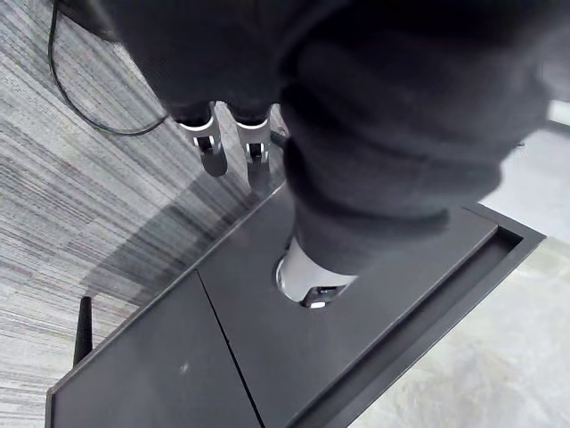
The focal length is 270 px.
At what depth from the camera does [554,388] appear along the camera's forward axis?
0.735 ft

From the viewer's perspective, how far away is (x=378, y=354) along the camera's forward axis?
297mm

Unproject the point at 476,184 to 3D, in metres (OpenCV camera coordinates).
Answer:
(0.048, -0.010, 0.070)

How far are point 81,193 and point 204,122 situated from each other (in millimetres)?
642

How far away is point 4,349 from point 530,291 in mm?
1126

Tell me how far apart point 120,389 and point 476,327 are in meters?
0.52

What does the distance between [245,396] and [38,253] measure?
0.62 metres

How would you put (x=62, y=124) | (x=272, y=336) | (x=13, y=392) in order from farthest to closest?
(x=13, y=392) > (x=62, y=124) > (x=272, y=336)

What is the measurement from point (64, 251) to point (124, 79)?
16.99 inches

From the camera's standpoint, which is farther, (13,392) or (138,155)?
(13,392)

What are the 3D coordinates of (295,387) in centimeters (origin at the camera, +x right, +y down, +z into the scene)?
(0.3, 19.1, 31.7)

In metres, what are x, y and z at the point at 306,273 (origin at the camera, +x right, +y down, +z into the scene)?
(0.006, 0.020, 0.109)

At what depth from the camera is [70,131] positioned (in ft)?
1.74

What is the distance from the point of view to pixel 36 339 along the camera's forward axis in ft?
2.42

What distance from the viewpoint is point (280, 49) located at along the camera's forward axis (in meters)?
0.06

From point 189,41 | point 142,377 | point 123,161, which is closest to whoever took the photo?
point 189,41

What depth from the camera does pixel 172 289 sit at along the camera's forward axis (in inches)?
20.08

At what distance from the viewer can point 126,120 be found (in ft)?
1.86

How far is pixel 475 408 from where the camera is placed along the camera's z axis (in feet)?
0.79

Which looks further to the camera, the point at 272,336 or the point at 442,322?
the point at 272,336

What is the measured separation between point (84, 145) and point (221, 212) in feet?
1.17

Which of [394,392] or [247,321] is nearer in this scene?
[394,392]

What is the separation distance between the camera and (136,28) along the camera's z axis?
0.06 m
